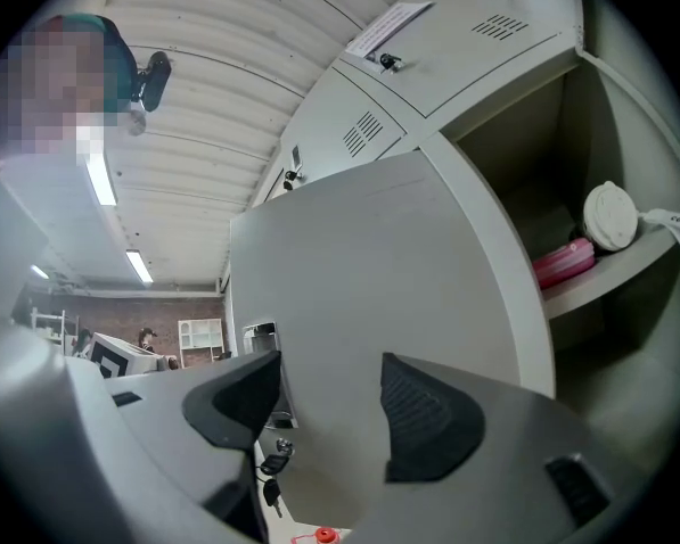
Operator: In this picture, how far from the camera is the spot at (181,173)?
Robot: Around 1.21 m.
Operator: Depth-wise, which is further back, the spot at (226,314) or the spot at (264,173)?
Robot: The spot at (226,314).
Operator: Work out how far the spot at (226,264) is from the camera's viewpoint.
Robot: Around 3.14 m.
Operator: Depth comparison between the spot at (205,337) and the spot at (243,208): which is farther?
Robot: The spot at (205,337).
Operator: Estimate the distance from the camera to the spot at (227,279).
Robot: Around 3.45 m.
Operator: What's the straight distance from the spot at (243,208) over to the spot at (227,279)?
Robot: Around 2.15 m.
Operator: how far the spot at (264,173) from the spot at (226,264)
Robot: Around 2.39 m.
